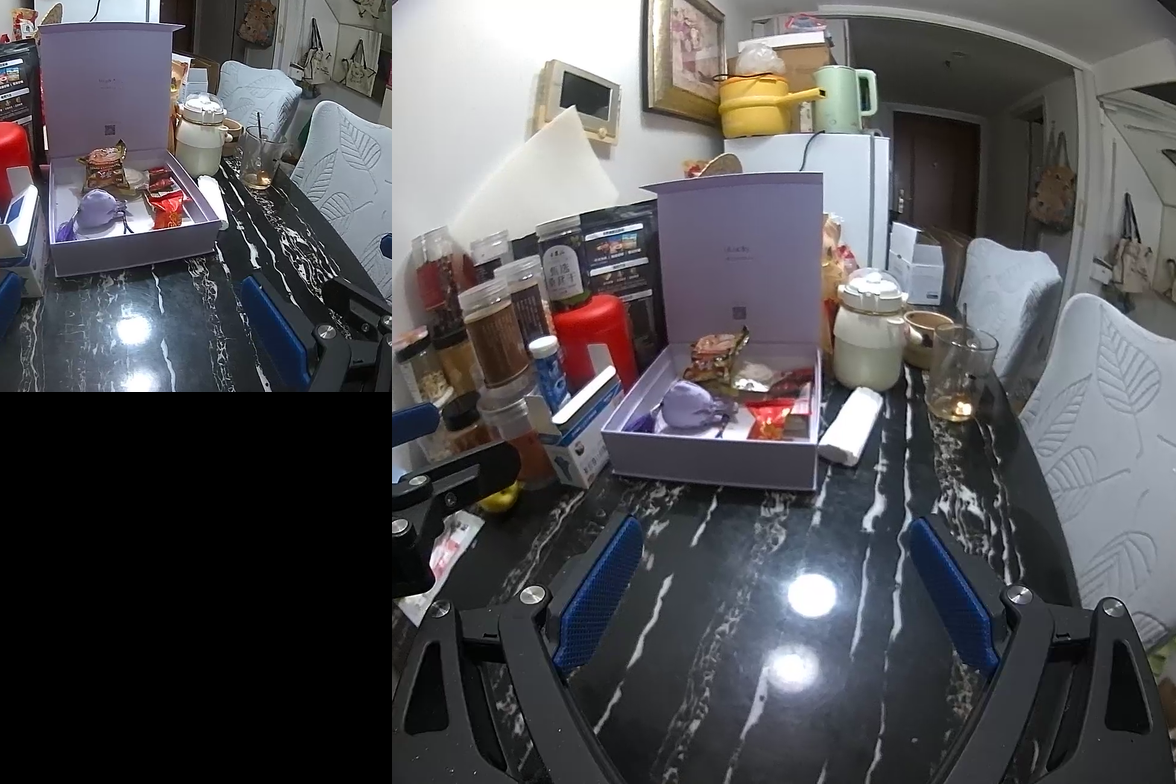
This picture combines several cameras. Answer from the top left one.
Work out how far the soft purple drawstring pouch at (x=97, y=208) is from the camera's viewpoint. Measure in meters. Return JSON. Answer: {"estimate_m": 0.369}
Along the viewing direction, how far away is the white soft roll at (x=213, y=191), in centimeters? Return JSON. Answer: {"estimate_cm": 50.3}
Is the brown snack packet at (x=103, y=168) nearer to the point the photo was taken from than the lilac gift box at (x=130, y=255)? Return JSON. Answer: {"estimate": false}
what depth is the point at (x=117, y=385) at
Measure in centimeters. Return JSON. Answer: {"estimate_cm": 21.8}
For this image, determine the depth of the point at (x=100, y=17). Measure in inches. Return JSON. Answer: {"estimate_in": 34.7}
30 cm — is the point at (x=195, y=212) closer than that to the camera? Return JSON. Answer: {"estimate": false}
